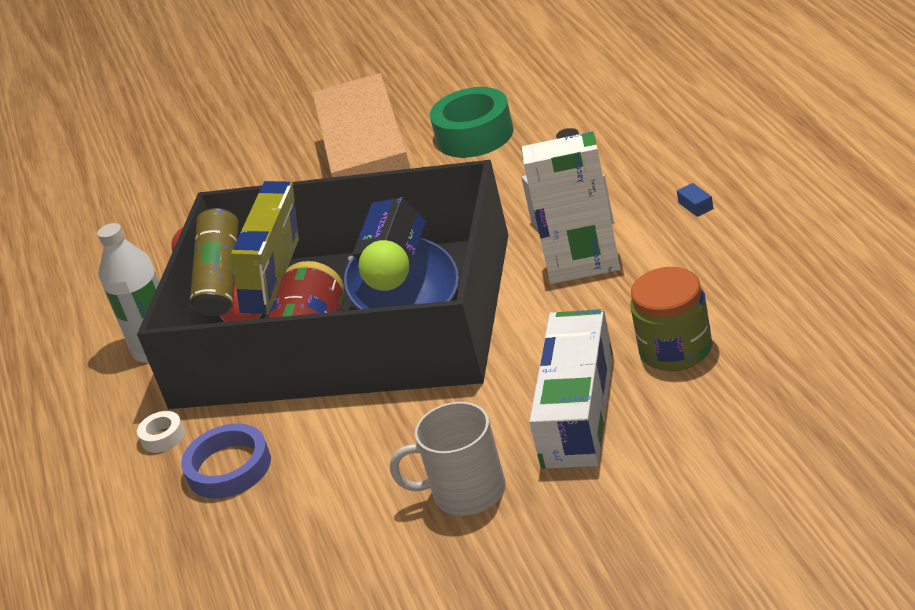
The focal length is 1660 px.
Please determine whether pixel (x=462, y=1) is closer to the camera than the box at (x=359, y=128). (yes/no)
no
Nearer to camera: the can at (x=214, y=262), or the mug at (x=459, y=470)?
Should be the mug.
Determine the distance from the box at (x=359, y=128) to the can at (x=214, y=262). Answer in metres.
Roughly 0.34 m.
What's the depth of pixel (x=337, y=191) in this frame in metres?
2.17 m.
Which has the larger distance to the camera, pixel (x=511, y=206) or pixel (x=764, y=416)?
Pixel (x=511, y=206) lies farther out.
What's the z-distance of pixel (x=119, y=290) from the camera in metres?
I'd say 2.07 m.
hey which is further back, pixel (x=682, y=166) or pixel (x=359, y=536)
Looks like pixel (x=682, y=166).
